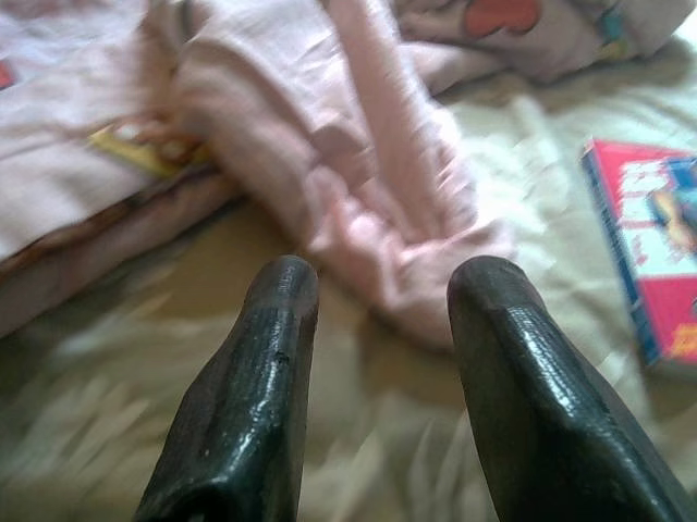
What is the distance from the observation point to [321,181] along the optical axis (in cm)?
21.2

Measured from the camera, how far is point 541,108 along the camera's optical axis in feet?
1.177

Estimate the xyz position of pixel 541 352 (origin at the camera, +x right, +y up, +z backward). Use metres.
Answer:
(0.028, -0.013, -0.063)

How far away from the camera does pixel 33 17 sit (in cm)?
35.3

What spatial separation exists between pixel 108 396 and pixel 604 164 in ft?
1.049

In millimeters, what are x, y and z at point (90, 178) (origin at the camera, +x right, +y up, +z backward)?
(-112, 35, -188)

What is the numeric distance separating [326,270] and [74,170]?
4.63 inches

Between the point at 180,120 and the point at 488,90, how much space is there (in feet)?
0.889

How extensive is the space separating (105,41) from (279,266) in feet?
0.940

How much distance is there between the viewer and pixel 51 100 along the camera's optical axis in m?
0.238

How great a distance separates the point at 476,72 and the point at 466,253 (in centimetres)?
24.3

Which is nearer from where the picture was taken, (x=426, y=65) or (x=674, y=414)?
(x=674, y=414)

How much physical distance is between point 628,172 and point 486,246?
0.160 metres

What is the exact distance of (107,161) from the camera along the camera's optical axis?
0.640 ft

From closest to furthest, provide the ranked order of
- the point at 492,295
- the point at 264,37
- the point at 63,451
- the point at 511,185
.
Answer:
the point at 492,295 < the point at 63,451 < the point at 264,37 < the point at 511,185

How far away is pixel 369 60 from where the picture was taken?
25.9 cm

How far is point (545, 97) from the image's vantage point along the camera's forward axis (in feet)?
1.237

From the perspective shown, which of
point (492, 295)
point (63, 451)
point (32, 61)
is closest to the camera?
point (492, 295)

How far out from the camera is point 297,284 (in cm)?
8.9

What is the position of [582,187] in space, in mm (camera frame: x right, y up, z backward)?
(147, 46, -276)

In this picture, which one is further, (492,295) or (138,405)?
(138,405)

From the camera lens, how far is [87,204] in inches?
7.20

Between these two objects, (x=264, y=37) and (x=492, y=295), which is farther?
(x=264, y=37)
